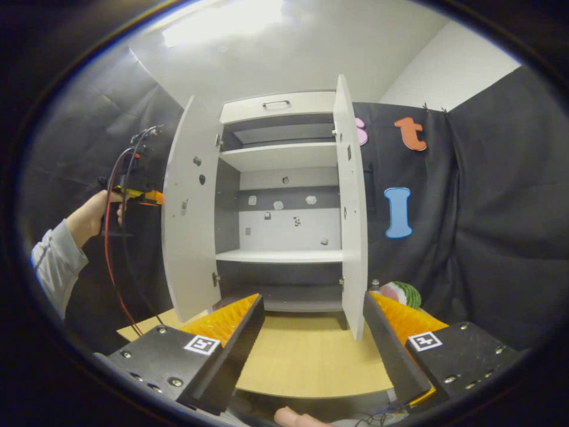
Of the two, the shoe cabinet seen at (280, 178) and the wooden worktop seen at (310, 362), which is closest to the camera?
the wooden worktop
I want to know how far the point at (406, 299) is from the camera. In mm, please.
609 mm
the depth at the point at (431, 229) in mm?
891 mm
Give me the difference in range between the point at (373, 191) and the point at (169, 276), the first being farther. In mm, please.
589 mm
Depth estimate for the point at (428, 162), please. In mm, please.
911 mm
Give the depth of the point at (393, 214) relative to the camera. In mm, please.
966 mm
